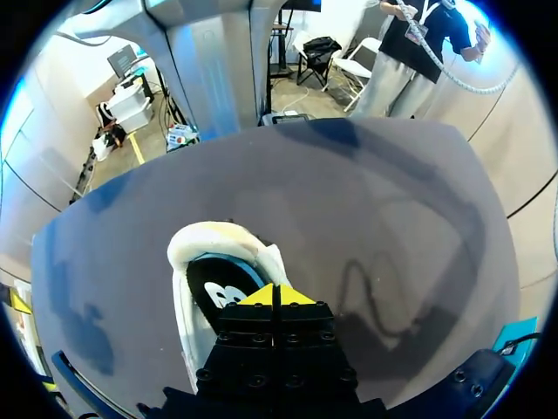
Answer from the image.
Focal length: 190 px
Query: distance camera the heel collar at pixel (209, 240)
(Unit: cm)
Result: 8.5 cm.
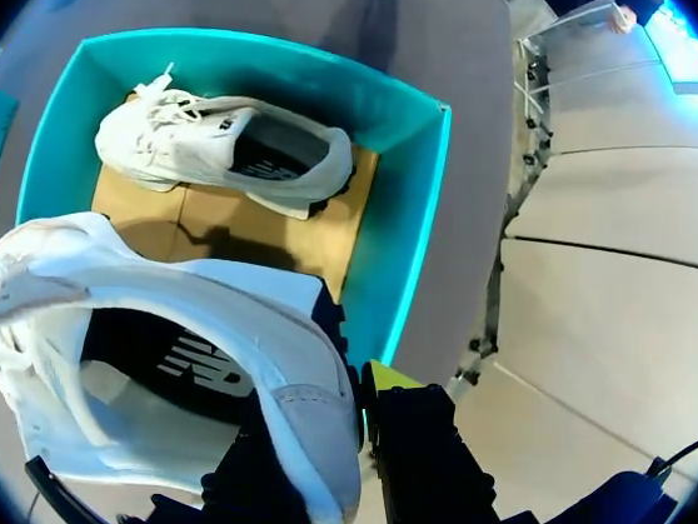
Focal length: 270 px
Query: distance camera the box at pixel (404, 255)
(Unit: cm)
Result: 20.1 cm.
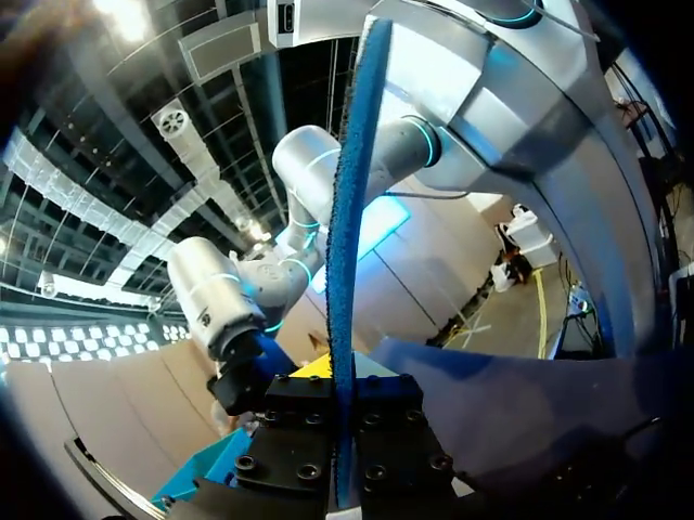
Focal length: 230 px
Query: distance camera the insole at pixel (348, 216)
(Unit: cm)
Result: 6.0 cm.
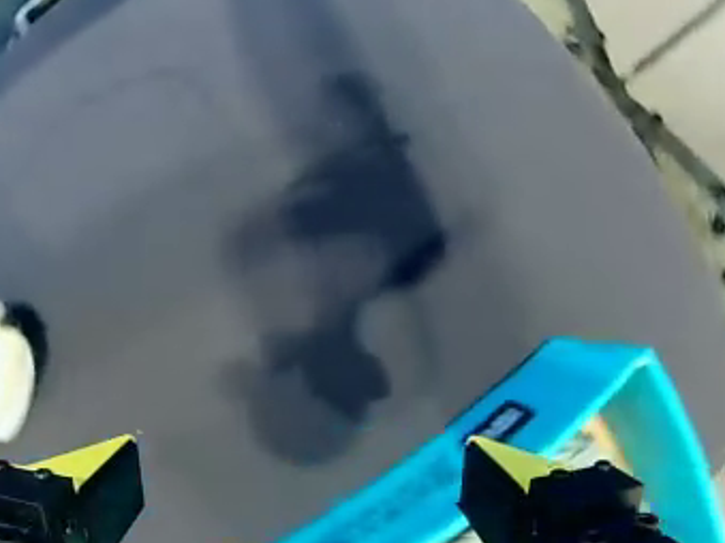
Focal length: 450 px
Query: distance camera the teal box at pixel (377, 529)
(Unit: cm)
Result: 29.2 cm.
